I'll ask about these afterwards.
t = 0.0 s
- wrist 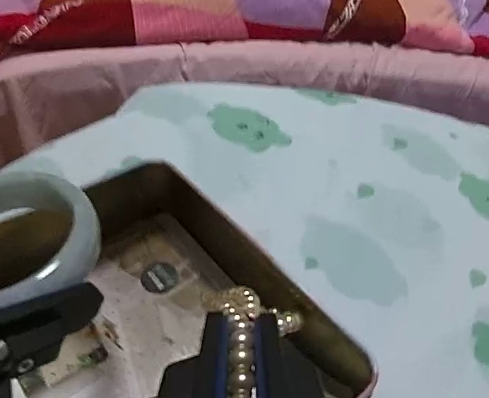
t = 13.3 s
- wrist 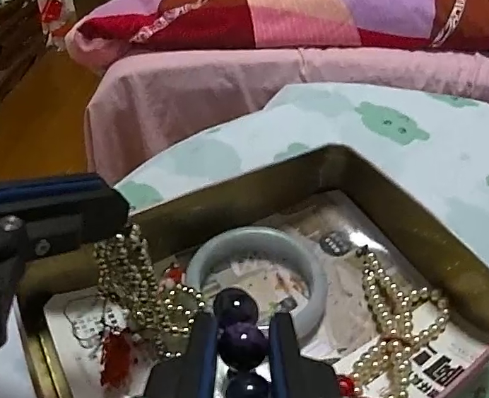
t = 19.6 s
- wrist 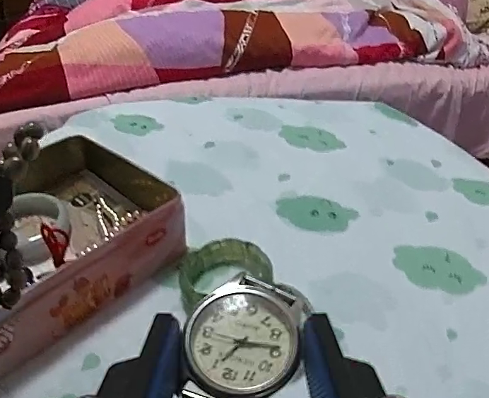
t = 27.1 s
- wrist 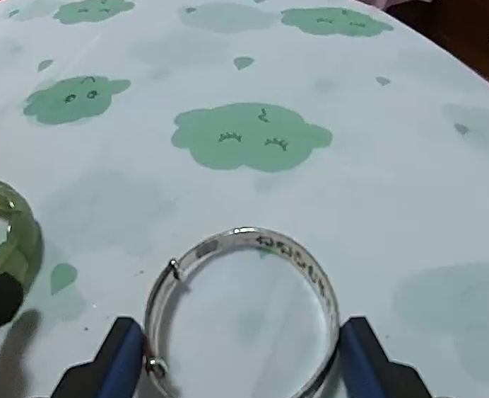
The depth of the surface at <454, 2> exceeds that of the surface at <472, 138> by 108.2 cm.
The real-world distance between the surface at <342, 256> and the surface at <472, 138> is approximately 9.0 cm.
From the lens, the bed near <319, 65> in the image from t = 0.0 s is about 78.3 cm away.
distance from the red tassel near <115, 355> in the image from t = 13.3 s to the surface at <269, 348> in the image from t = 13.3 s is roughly 10.4 cm
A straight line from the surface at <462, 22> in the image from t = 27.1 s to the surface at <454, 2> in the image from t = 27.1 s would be 7.4 cm long.
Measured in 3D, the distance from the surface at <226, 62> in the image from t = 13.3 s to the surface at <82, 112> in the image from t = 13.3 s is 104.3 cm.
